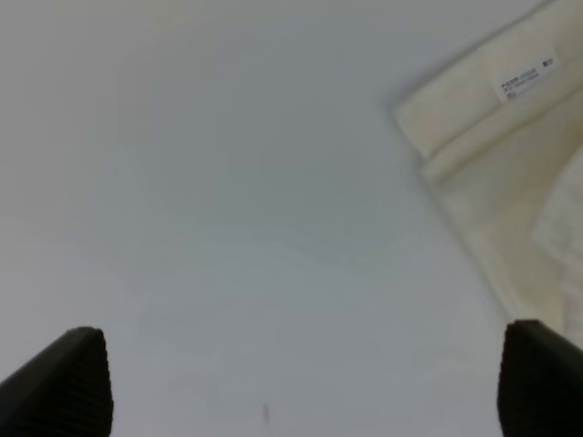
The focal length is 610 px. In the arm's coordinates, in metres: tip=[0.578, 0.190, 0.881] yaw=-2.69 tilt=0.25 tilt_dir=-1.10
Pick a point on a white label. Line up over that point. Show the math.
White label: pixel (508, 90)
Where the gripper would land: (297, 217)
Error right in the picture ≈ 0.088 m
Error up in the picture ≈ 0.054 m
Picture right, in the arm's axes = (cos(yaw), sin(yaw)) = (cos(-2.69), sin(-2.69)) = (-0.900, -0.436)
Picture up, in the arm's axes = (-sin(yaw), cos(yaw)) = (0.436, -0.900)
Move = error right · picture right + error up · picture up = 0.088 · (-0.900, -0.436) + 0.054 · (0.436, -0.900) = (-0.056, -0.087) m
Target = tip + move = (0.578, 0.190) + (-0.056, -0.087) = (0.522, 0.103) m
Distance to move = √((-0.056)² + (-0.087)²) = 0.103 m
Lined up before moving (within 0.02 m)? 0.103 ≥ 0.02, so no
